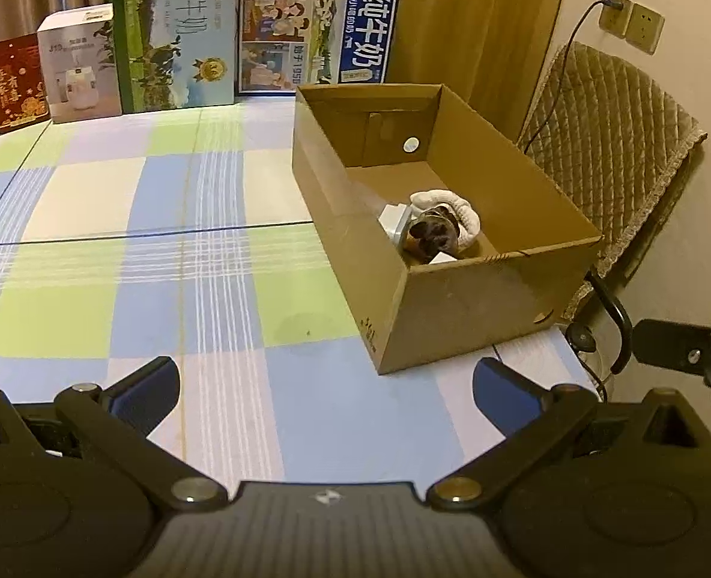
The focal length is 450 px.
In camera coordinates, the open cardboard box seen at (465, 292) has a depth of 34cm.
In camera coordinates, the red box seen at (18, 82) has a depth of 53cm.
The white box seen at (81, 63) appears at a camera distance of 55cm.
From the white box seen at (81, 63) to the white cloth roll seen at (468, 220) it is 63cm.
The z-distance from the camera to the white cloth roll seen at (468, 220) is 49cm.
